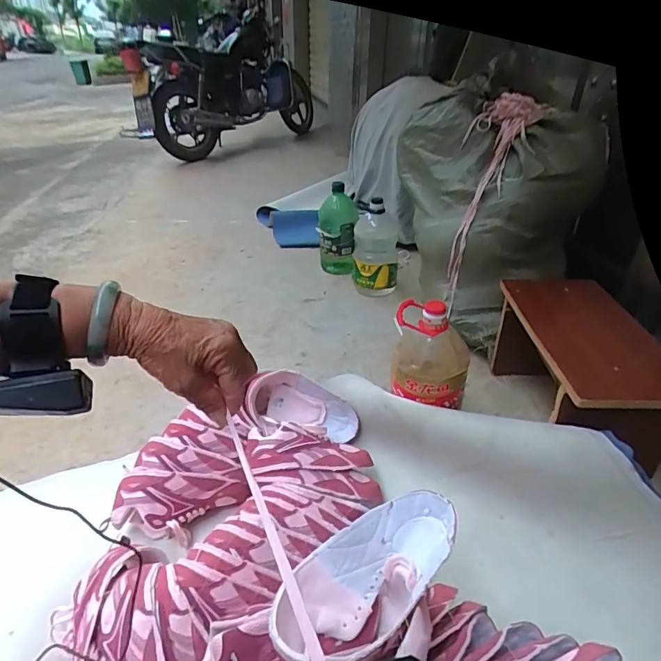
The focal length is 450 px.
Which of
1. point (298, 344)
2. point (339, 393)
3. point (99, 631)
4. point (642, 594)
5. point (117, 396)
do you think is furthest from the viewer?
point (298, 344)

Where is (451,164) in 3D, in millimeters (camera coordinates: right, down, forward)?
(359, -494, 1337)

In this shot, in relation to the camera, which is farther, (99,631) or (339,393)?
(339,393)

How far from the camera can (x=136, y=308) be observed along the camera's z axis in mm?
342

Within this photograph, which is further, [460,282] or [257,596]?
[460,282]

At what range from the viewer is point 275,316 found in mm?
1503

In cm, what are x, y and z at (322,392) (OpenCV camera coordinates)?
(-1.8, 13.7, 99.8)

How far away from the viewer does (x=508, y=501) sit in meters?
0.845

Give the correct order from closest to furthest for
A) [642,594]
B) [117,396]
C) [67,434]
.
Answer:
1. [642,594]
2. [67,434]
3. [117,396]

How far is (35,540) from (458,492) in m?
0.856

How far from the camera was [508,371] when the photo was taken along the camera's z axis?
122.0 cm

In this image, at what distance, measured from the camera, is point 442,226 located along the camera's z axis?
1.318m

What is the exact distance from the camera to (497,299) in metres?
1.244

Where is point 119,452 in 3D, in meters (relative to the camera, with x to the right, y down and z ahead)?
(-0.494, 0.286, 1.050)

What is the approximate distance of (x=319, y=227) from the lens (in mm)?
1730

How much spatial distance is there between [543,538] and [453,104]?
1.185 meters

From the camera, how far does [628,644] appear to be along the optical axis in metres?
0.711

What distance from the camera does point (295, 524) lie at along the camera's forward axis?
75.3cm

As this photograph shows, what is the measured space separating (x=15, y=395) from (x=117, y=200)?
2513 millimetres

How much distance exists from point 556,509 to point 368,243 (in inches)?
40.16

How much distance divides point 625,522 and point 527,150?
0.902 metres

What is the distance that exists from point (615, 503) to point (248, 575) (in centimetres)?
62.6

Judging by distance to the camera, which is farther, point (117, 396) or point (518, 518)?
point (117, 396)
